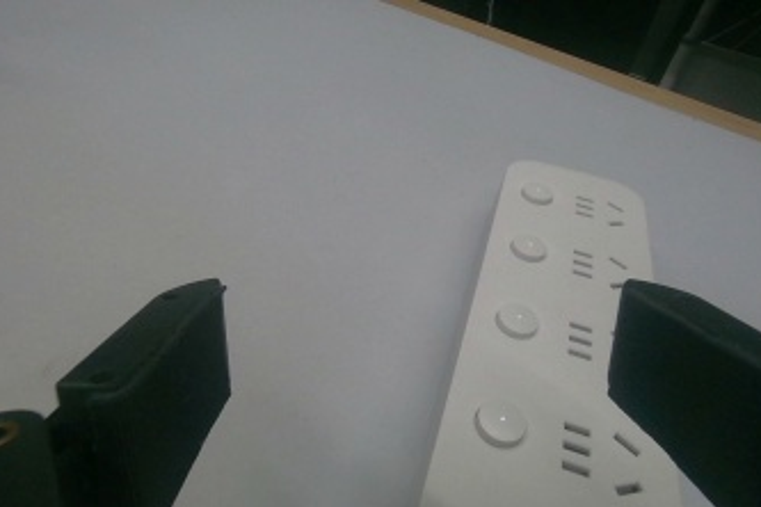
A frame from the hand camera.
required jaw opening for the round switch button @ (499, 419) ... 1.4 centimetres
straight-line distance the white power strip @ (554, 478) to the round switch button @ (499, 419) ... 2.0 centimetres
viewer distance to the round switch button @ (499, 419) ... 13.6 centimetres
